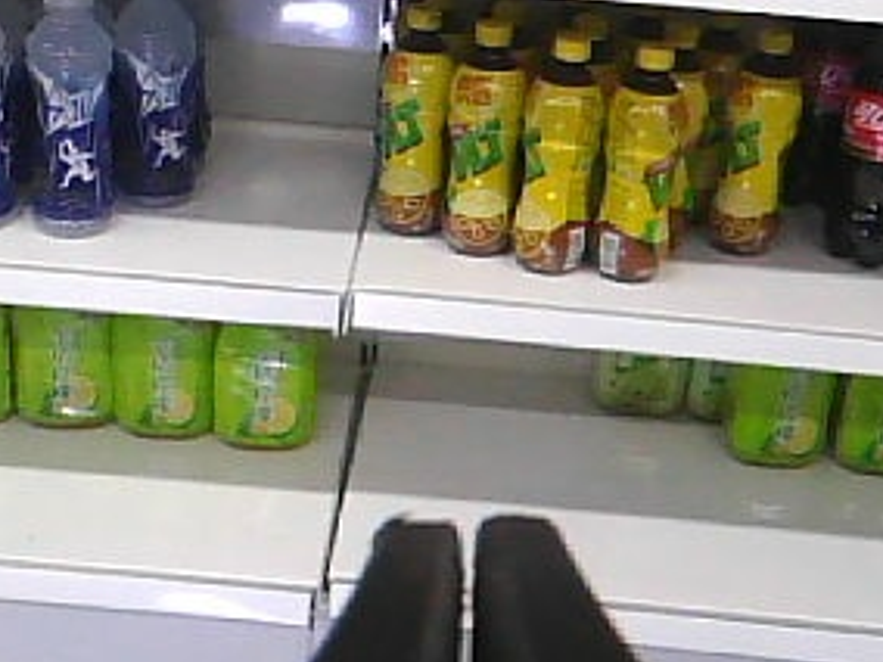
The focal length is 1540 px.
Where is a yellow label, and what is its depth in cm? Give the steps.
Pixel: (766, 101)
Edge pixels: (747, 217), (770, 79)
Apparent span = sqrt((770 - 747)^2 + (217 - 79)^2) = 140 px
Physical span ≈ 11.9 cm
Distance from the camera = focal length * physical span / apparent span = 1540 * 11.9 / 140 = 130.9 cm
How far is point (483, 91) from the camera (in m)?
1.215
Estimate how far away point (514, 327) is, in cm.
121.4
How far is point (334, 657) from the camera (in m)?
0.098
